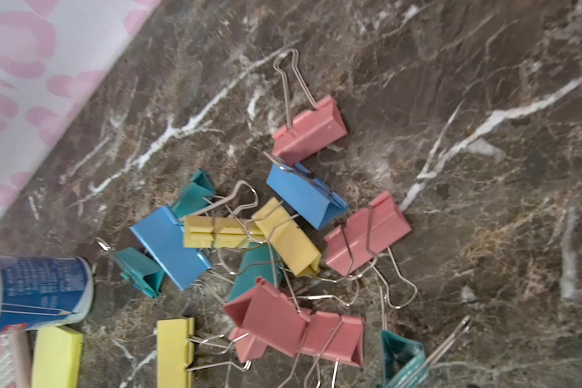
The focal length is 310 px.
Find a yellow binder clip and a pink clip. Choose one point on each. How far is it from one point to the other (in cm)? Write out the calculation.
Yellow binder clip: pixel (208, 232), depth ≈ 19.9 cm
Pink clip: pixel (381, 215), depth ≈ 17.9 cm
Gap in the image plane ≈ 10.8 cm
Depth gap = 19.9 − 17.9 = 2.0 cm
Total distance = √(gap in the image plane² + depth gap²) = √(10.8² + 2.0²) = 11.0 cm
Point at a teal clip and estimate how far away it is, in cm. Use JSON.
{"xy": [199, 190], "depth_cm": 24.4}
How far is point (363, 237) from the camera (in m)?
0.180
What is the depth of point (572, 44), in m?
0.159
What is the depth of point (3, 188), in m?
0.440
